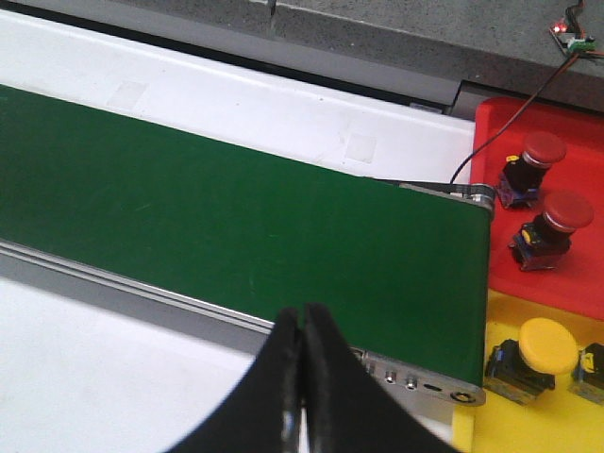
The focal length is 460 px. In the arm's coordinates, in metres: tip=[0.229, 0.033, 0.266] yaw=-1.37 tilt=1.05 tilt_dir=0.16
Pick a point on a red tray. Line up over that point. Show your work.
Red tray: at (573, 287)
Going straight down, the gripper lands: below the picture
Offset right in the picture ≈ 0.256 m
Offset up in the picture ≈ 0.168 m
Picture right, in the arm's axes = (cos(yaw), sin(yaw)) = (cos(-1.37), sin(-1.37)) = (0.199, -0.980)
Picture up, in the arm's axes = (-sin(yaw), cos(yaw)) = (0.980, 0.199)
Move = offset right × picture right + offset up × picture up = 0.256 × (0.199, -0.980) + 0.168 × (0.980, 0.199) = (0.216, -0.217) m
Target = tip + move = (0.229, 0.033) + (0.216, -0.217) = (0.445, -0.184) m
Distance to move = √(0.216² + (-0.217)²) = 0.306 m
Lined up before the move (within 0.02 m)? 0.306 ≥ 0.02, so no
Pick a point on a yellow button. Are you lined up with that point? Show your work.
Yellow button: at (548, 346)
Going straight down, the gripper lands: below the picture
Offset right in the picture ≈ 0.169 m
Offset up in the picture ≈ 0.079 m
Picture right, in the arm's axes = (cos(yaw), sin(yaw)) = (cos(-1.37), sin(-1.37)) = (0.199, -0.980)
Picture up, in the arm's axes = (-sin(yaw), cos(yaw)) = (0.980, 0.199)
Move = offset right × picture right + offset up × picture up = 0.169 × (0.199, -0.980) + 0.079 × (0.980, 0.199) = (0.111, -0.150) m
Target = tip + move = (0.229, 0.033) + (0.111, -0.150) = (0.340, -0.117) m
Distance to move = √(0.111² + (-0.150)²) = 0.187 m
Lined up (within 0.02 m)? 0.187 ≥ 0.02, so no
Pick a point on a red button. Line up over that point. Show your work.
Red button: at (544, 146)
Going straight down, the gripper lands: below the picture
Offset right in the picture ≈ 0.226 m
Offset up in the picture ≈ 0.264 m
Picture right, in the arm's axes = (cos(yaw), sin(yaw)) = (cos(-1.37), sin(-1.37)) = (0.199, -0.980)
Picture up, in the arm's axes = (-sin(yaw), cos(yaw)) = (0.980, 0.199)
Move = offset right × picture right + offset up × picture up = 0.226 × (0.199, -0.980) + 0.264 × (0.980, 0.199) = (0.304, -0.169) m
Target = tip + move = (0.229, 0.033) + (0.304, -0.169) = (0.533, -0.136) m
Distance to move = √(0.304² + (-0.169)²) = 0.348 m
Lined up before the move (within 0.02 m)? 0.348 ≥ 0.02, so no
